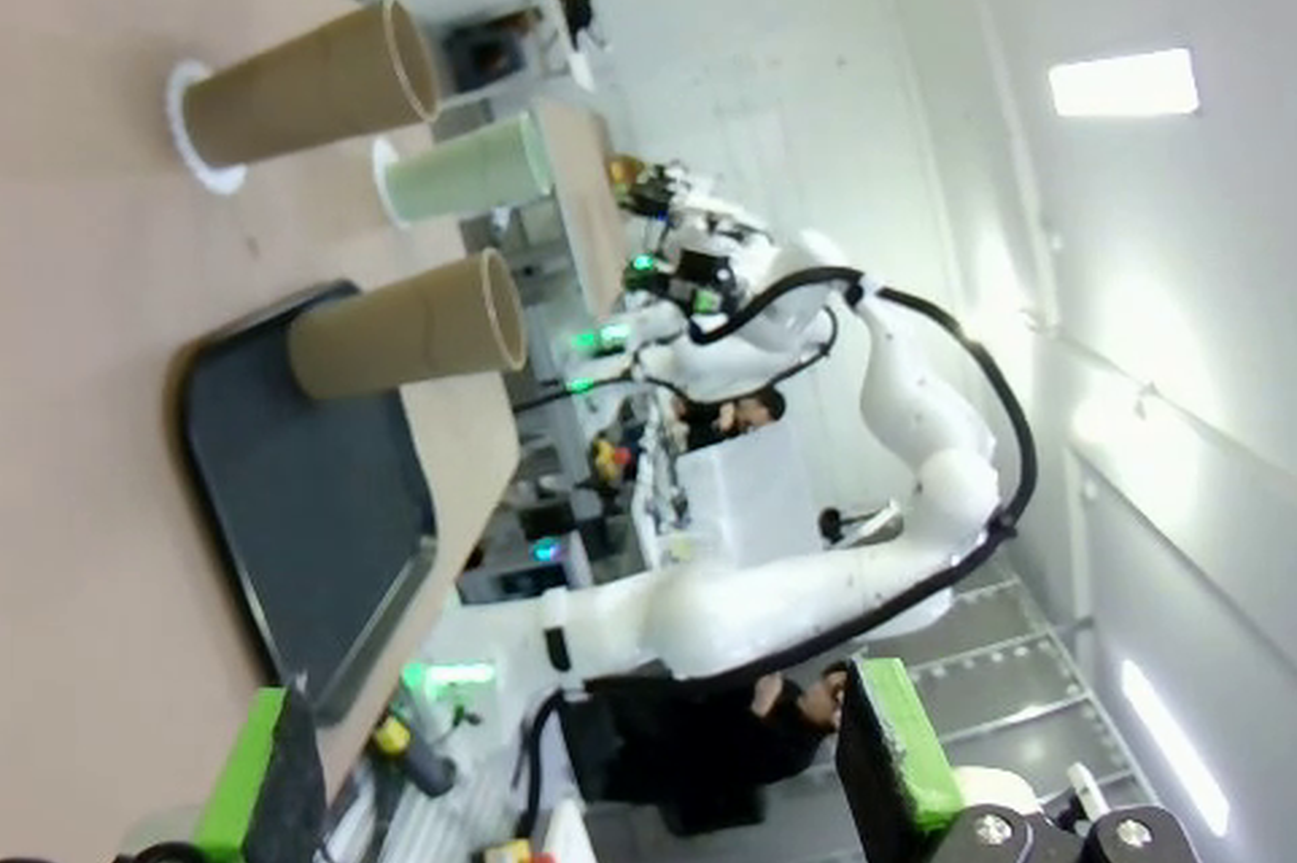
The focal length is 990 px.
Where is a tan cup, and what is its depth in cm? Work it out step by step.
Position in the image: (443, 322)
Edges: (297, 378), (520, 303)
Size in pixels = √((520 − 297)² + (378 − 303)²) = 235 px
Physical size ≈ 17.2 cm
Distance from the camera = focal length × physical size / size in pixels = 990 × 17.2 / 235 = 72.5 cm
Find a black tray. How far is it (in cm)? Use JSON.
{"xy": [311, 489], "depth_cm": 68.9}
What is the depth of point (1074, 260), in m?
3.405
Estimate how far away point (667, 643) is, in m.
1.071
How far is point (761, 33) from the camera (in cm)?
504.2
